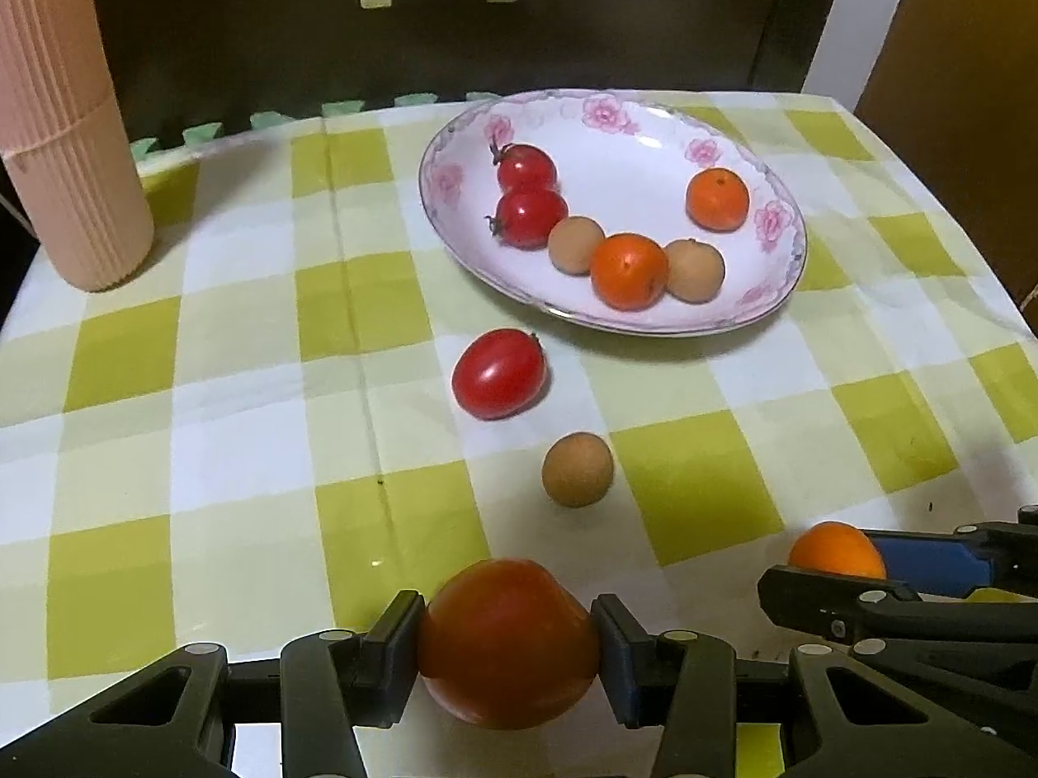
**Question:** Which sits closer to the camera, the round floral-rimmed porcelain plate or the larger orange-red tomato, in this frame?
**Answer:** The larger orange-red tomato.

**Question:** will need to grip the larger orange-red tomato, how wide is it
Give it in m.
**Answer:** 0.039 m.

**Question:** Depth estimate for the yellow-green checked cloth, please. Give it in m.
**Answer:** 0.215 m.

